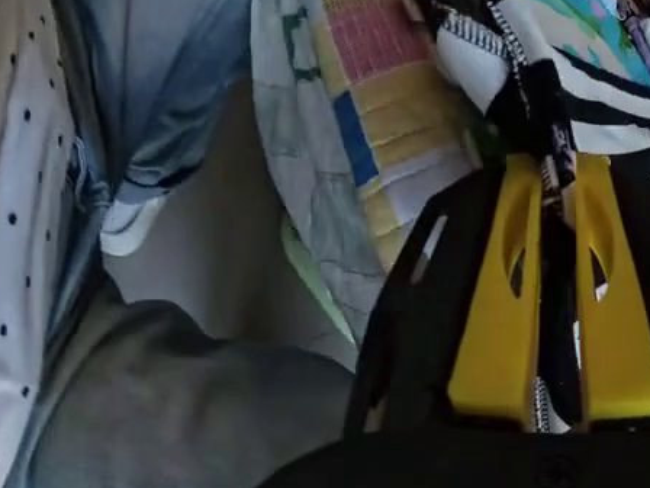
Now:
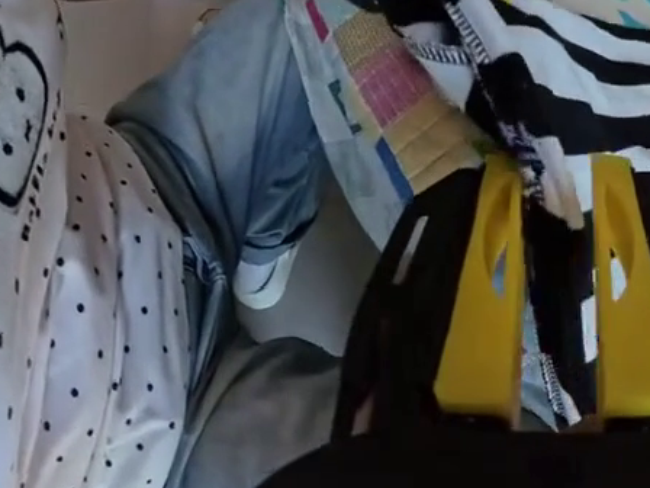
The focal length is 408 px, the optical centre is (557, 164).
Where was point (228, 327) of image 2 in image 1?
[95, 272]
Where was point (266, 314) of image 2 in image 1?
[121, 265]
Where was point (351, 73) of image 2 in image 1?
[327, 9]
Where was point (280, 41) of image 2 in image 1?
out of view
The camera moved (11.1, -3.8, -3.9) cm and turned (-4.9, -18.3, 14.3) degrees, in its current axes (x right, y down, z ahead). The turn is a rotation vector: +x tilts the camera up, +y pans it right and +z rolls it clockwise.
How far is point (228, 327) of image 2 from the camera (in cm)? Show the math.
In image 1: (95, 272)
Lens distortion: too large to triangulate
Depth ≈ 40.6 cm
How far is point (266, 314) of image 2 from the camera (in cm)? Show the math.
In image 1: (121, 265)
Lens distortion: too large to triangulate
Depth ≈ 87.2 cm
